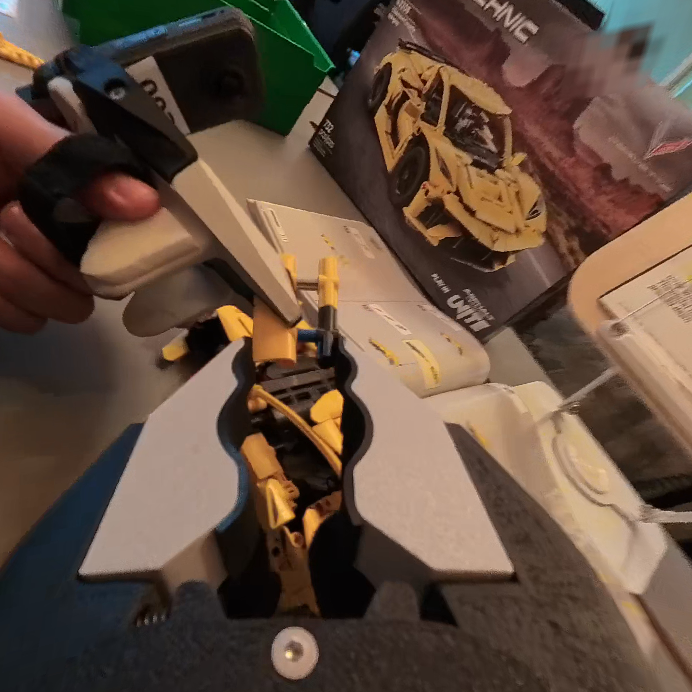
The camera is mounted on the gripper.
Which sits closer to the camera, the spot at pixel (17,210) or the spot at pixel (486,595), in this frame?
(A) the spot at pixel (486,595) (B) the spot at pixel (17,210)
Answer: (A)
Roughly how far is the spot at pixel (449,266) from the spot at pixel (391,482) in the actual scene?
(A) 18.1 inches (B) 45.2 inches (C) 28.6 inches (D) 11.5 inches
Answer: (A)
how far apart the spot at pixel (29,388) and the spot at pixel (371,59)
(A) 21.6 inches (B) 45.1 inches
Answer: (A)
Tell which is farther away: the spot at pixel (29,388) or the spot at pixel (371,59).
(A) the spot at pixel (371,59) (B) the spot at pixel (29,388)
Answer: (A)
